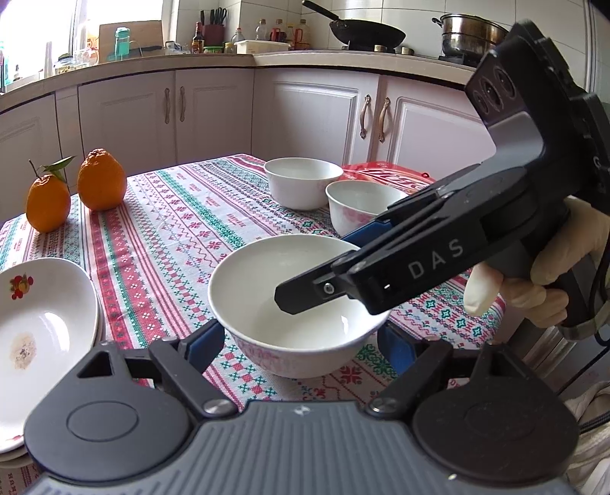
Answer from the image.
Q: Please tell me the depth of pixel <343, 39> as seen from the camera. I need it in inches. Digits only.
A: 34.9
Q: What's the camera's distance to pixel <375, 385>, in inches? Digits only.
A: 7.0
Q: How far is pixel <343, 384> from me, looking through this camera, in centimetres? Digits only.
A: 17.8
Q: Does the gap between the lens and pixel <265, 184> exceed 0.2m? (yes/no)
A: Yes.
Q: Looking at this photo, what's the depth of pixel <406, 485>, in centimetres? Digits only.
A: 3.6
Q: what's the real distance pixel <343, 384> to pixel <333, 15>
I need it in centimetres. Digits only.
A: 114.3
